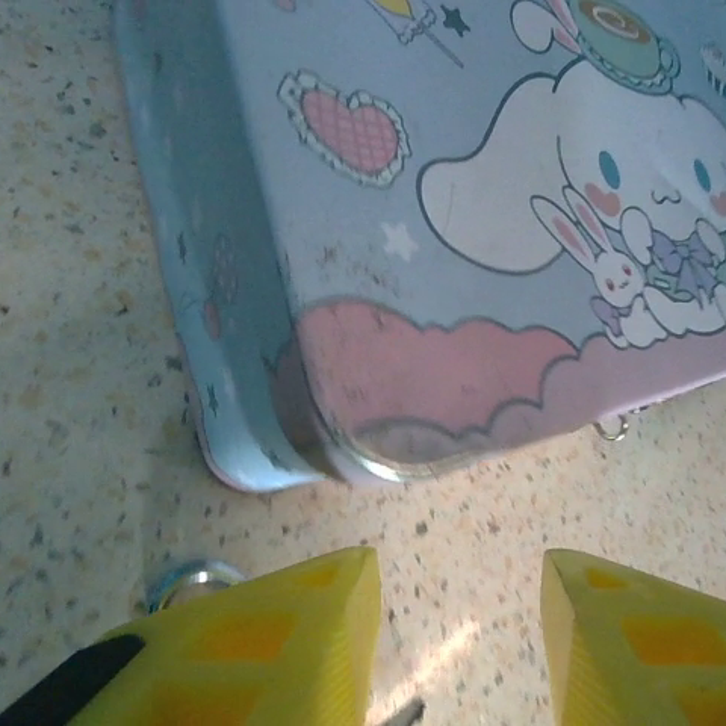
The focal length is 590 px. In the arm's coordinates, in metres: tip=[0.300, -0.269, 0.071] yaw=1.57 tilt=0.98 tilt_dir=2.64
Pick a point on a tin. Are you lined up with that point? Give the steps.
Tin: at (468, 197)
Spot straight below the gripper: (316, 575)
Offset right in the picture ≈ -0.011 m, after correcting for the viewing angle (in raw pixels, the point is right of the landing spot)
Offset up in the picture ≈ 0.056 m
Picture right, in the arm's axes = (cos(yaw), sin(yaw)) = (cos(1.57), sin(1.57)) = (0.001, 1.000)
Picture up, in the arm's axes = (-sin(yaw), cos(yaw)) = (-1.000, 0.001)
Move = offset right × picture right + offset up × picture up = -0.011 × (0.001, 1.000) + 0.056 × (-1.000, 0.001) = (-0.056, -0.011) m
Target = tip + move = (0.300, -0.269) + (-0.056, -0.011) = (0.244, -0.280) m
Length of the move = √((-0.056)² + (-0.011)²) = 0.057 m
Lined up (within 0.02 m)? 0.057 ≥ 0.02, so no
